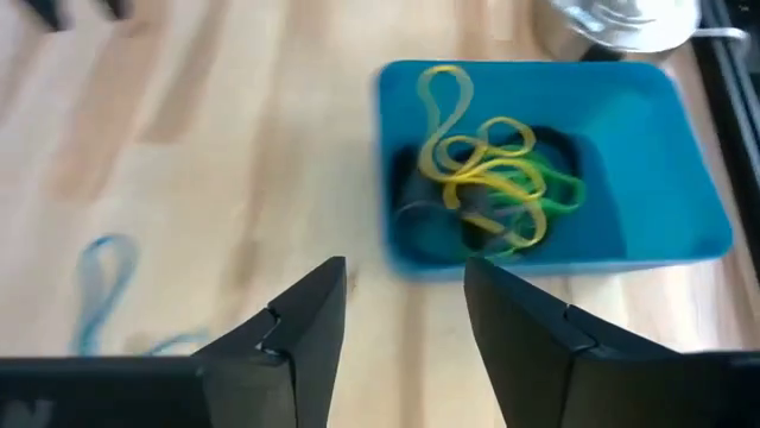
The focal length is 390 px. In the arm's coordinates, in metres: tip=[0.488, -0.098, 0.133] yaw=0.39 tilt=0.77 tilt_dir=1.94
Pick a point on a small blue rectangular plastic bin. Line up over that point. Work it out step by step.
Small blue rectangular plastic bin: pixel (650, 221)
Going straight down, the gripper lands at: (389, 332)
Error right in the picture ≈ 0.168 m
Error up in the picture ≈ 0.067 m
Picture right, in the arm's axes = (cos(yaw), sin(yaw)) = (cos(0.39), sin(0.39)) = (0.925, 0.380)
Picture up, in the arm's axes = (-sin(yaw), cos(yaw)) = (-0.380, 0.925)
Move = error right · picture right + error up · picture up = 0.168 · (0.925, 0.380) + 0.067 · (-0.380, 0.925) = (0.130, 0.126) m
Goal = tip + move = (0.488, -0.098) + (0.130, 0.126) = (0.618, 0.028) m
Length of the move = √(0.130² + 0.126²) = 0.181 m
Lined up before moving (within 0.02 m)? 0.181 ≥ 0.02, so no
